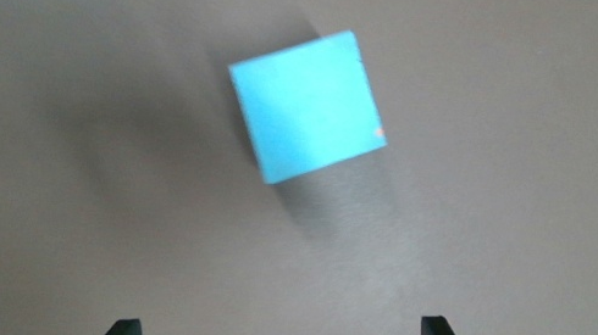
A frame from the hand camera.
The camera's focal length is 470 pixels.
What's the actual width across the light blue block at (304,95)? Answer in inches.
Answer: It measures about 2.4 inches.
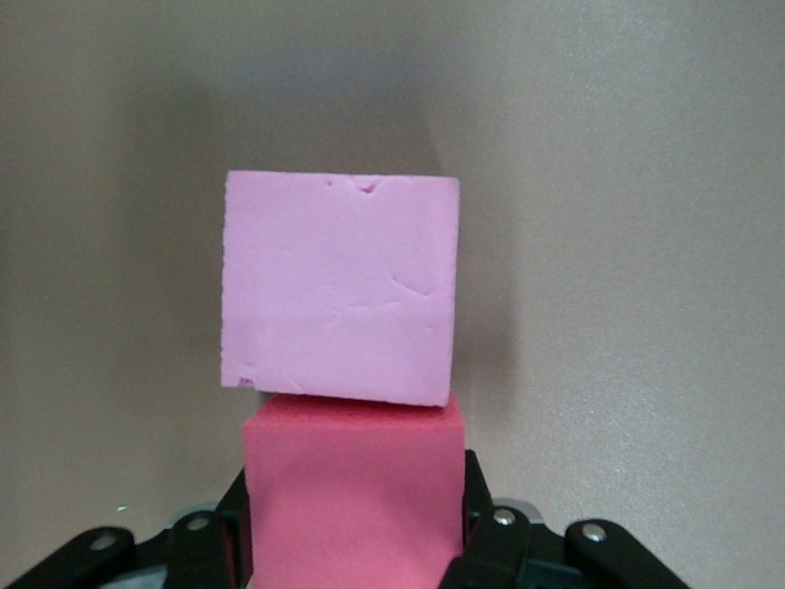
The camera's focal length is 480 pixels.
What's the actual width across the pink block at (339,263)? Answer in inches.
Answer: It measures about 2.5 inches.
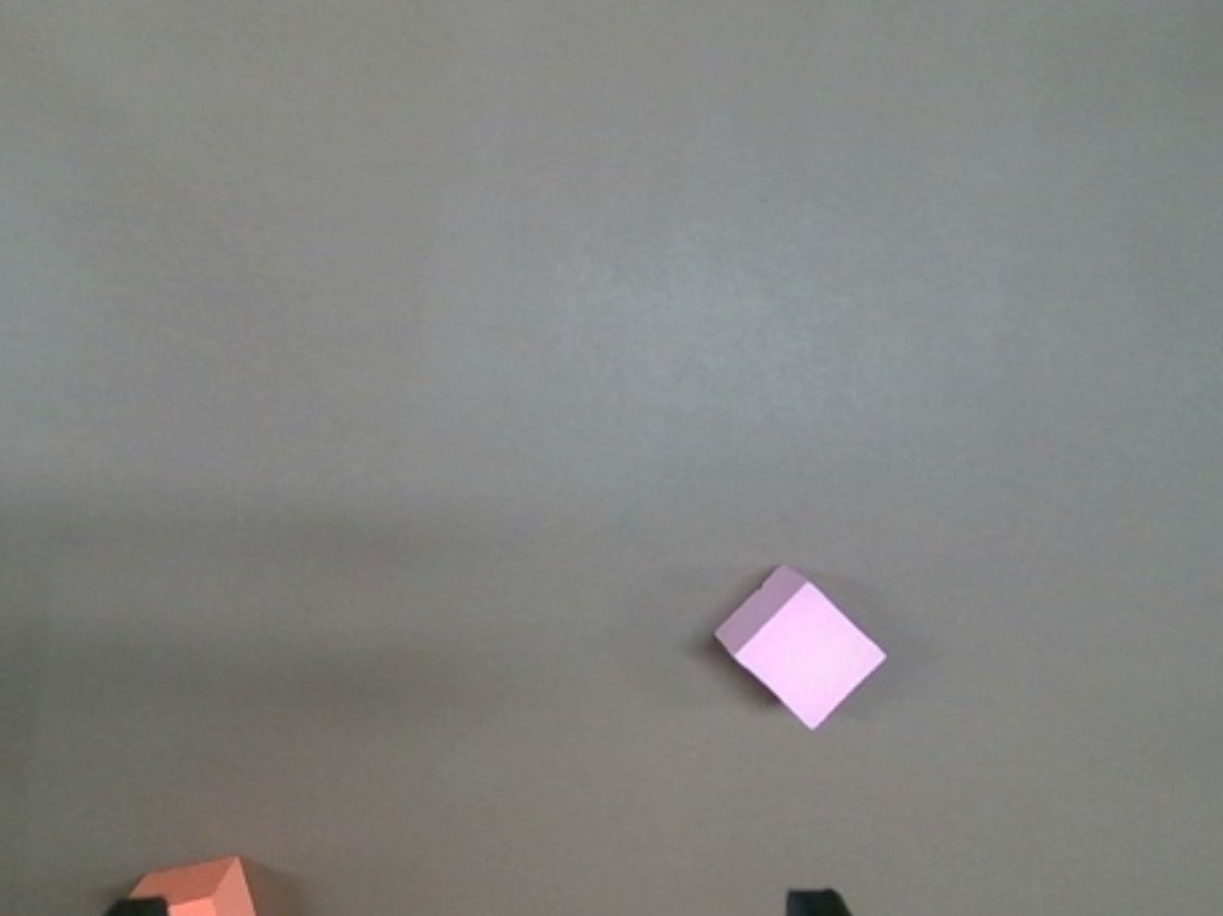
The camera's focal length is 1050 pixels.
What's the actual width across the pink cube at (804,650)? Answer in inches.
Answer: It measures about 3.0 inches.
